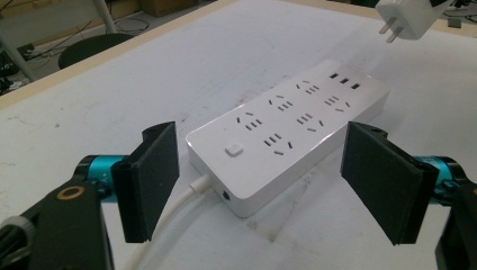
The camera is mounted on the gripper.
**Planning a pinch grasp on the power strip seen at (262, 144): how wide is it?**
0.090 m

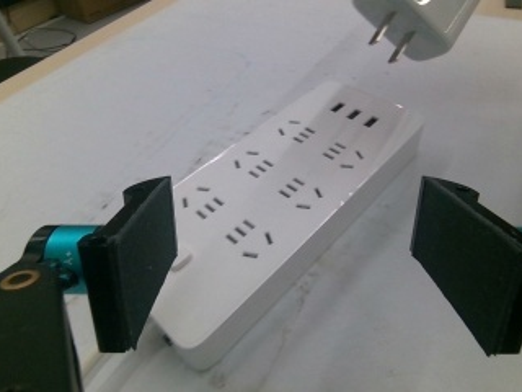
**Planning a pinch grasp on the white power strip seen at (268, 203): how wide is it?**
0.089 m

